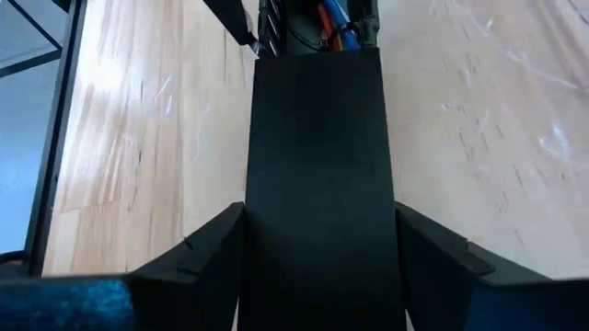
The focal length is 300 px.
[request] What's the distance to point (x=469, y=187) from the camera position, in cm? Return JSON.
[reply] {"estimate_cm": 13}
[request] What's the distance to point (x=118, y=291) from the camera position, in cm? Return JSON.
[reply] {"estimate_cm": 3}
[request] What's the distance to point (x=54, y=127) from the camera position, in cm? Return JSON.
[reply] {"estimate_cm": 23}
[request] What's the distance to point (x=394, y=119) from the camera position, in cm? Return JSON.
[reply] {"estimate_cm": 15}
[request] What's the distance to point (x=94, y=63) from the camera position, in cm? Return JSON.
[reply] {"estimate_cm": 24}
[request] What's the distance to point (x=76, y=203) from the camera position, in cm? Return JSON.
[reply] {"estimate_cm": 19}
